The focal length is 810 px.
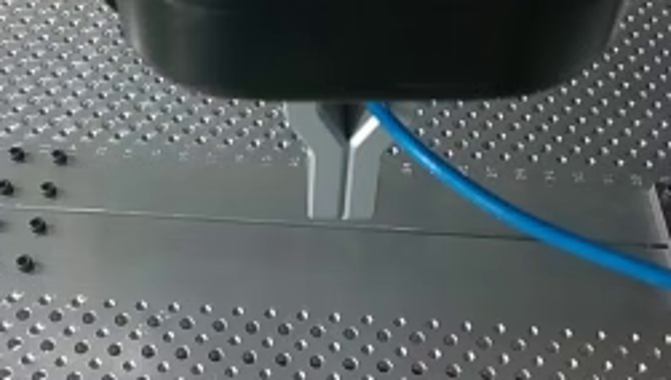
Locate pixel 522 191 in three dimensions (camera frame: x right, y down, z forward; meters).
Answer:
(0.130, 0.001, 0.575)

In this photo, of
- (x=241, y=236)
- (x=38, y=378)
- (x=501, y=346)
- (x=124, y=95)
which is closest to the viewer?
(x=38, y=378)

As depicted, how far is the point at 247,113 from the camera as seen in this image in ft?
1.99

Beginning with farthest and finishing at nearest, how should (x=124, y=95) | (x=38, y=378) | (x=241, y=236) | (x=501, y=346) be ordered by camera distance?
(x=124, y=95) > (x=241, y=236) > (x=501, y=346) > (x=38, y=378)

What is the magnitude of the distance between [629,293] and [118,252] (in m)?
0.33

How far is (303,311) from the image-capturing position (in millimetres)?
504

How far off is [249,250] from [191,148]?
9.8cm

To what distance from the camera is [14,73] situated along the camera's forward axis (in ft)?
2.02

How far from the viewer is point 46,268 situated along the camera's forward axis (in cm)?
50.9

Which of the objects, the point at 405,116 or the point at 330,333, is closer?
the point at 330,333

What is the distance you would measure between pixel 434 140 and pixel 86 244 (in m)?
0.26

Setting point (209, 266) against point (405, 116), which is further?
point (405, 116)

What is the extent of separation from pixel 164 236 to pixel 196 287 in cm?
4.6

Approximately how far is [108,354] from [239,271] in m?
0.10

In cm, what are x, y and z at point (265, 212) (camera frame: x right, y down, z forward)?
(-4.7, 1.5, 54.9)

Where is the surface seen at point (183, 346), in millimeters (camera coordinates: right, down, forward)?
(-91, 94, 483)

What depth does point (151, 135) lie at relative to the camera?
58.6 cm

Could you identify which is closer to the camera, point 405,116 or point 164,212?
point 164,212

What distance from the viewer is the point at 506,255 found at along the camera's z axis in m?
0.54

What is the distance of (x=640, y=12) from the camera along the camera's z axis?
706 millimetres

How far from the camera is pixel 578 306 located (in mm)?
520

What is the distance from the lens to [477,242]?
1.793 feet

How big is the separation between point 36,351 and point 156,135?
0.18 metres
